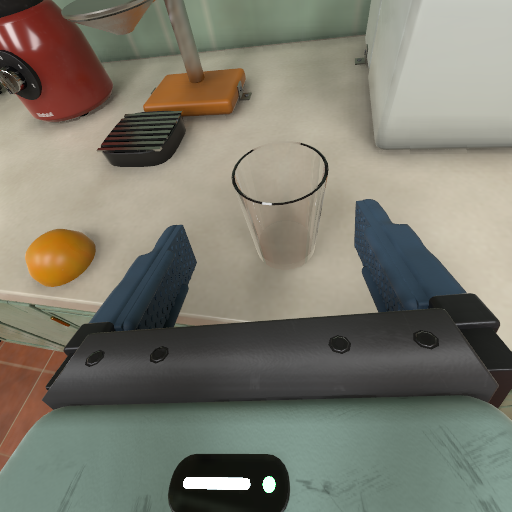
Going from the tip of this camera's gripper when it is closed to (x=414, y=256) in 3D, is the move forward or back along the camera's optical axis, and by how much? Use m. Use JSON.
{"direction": "back", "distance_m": 0.060}

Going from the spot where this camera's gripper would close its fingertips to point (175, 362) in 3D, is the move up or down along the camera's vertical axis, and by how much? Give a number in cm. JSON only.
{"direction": "down", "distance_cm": 3.8}

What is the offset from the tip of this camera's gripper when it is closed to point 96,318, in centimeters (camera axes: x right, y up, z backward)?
(-6.5, -3.5, 5.7)

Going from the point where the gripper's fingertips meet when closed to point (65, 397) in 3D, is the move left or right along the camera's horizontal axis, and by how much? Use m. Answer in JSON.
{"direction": "left", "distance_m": 0.051}

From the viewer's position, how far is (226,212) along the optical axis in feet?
1.030

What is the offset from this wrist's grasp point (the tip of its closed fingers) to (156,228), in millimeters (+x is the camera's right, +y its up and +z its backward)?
(-126, 20, -163)

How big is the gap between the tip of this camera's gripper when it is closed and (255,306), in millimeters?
107

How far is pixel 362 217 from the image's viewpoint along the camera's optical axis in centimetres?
12.5

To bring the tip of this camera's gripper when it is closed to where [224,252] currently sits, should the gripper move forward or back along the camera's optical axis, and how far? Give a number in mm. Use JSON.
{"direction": "forward", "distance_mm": 129}

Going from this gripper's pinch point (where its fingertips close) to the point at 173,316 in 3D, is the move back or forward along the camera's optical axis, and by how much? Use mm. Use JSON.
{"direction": "back", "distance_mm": 29}

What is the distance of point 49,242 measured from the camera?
279 millimetres

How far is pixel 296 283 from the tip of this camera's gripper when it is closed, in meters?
0.108

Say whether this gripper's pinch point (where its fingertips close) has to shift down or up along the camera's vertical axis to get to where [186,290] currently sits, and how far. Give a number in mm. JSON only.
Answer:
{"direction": "down", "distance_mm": 31}

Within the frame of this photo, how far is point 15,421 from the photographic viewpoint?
1085 millimetres

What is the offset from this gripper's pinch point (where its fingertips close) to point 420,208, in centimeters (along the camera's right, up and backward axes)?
(16.4, 3.7, -12.3)

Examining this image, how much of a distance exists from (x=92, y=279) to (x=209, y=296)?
0.137m

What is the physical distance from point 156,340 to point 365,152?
351 mm

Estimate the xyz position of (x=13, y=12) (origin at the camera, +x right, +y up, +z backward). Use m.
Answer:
(-0.368, 0.370, -0.402)

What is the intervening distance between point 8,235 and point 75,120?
0.934 ft

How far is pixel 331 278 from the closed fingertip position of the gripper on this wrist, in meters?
0.118
